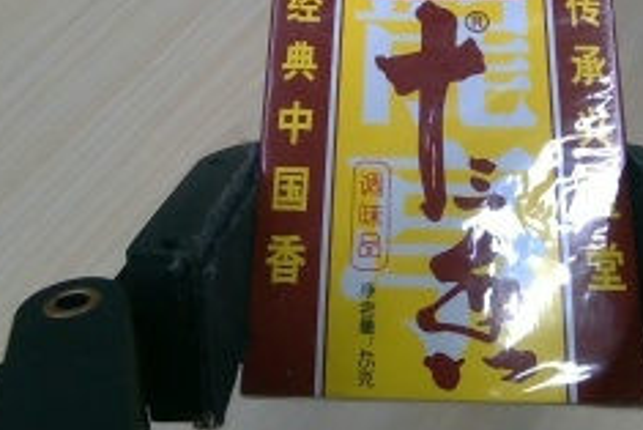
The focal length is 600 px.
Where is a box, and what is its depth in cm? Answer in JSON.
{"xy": [447, 291], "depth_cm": 8.1}
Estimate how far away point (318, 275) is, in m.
0.08
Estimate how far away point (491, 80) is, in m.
0.09
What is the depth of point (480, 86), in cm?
8.8
